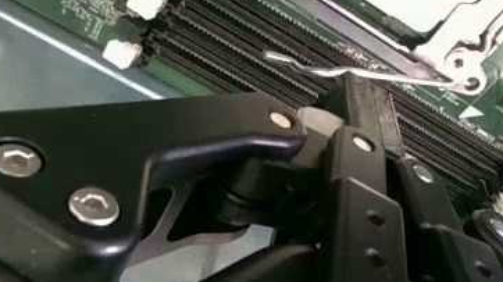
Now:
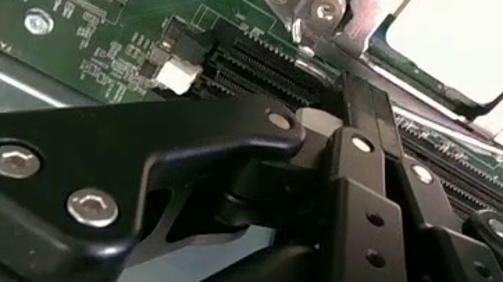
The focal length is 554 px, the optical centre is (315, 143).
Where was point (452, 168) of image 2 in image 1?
[401, 98]
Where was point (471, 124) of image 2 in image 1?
[414, 54]
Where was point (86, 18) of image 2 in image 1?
out of view
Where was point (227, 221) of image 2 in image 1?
on the gripper
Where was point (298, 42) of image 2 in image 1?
out of view
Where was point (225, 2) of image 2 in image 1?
out of view
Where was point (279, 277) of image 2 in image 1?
on the gripper
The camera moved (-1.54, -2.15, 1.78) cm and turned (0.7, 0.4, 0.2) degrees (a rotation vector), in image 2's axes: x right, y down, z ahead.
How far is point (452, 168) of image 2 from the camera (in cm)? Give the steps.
In image 1: (401, 98)
Lens distortion: small
With the camera's turn undone = (401, 98) rotated by (-0.7, -0.4, -0.2) degrees = (397, 105)
Disparity in y = 105 - 168 = -63 px
Pixels from centre = 105 - 143 = -38 px
Depth = (focal length * move down - pixels from centre * move ahead) / disparity = (554 * (-2.15) - (-38) * 1.78) / (-63) = (-1191.1 - (-67.64)) / (-63) = -1123.46 / (-63) = 17.8 cm
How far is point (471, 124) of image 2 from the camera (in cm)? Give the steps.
In image 1: (414, 54)
Lens distortion: small
With the camera's turn undone = (414, 54) rotated by (-0.7, -0.4, -0.2) degrees = (410, 61)
Disparity in y = 61 - 124 = -63 px
Pixels from centre = 61 - 143 = -82 px
Depth = (focal length * move down - pixels from centre * move ahead) / disparity = (554 * (-2.15) - (-82) * 1.78) / (-63) = (-1191.1 - (-145.96)) / (-63) = -1045.14 / (-63) = 16.6 cm
